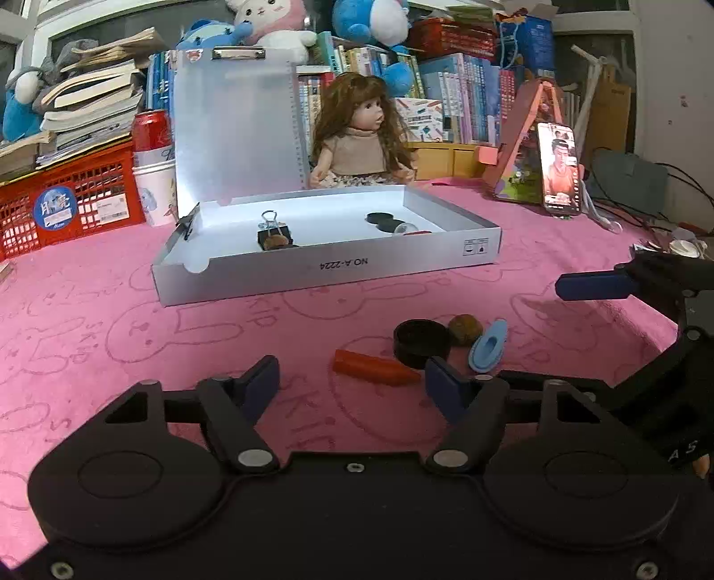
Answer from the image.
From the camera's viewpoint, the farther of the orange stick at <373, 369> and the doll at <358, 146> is the doll.
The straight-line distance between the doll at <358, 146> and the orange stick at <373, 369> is 0.47 m.
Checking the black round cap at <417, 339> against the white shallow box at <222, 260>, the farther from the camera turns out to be the white shallow box.
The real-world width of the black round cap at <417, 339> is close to 0.03 m.
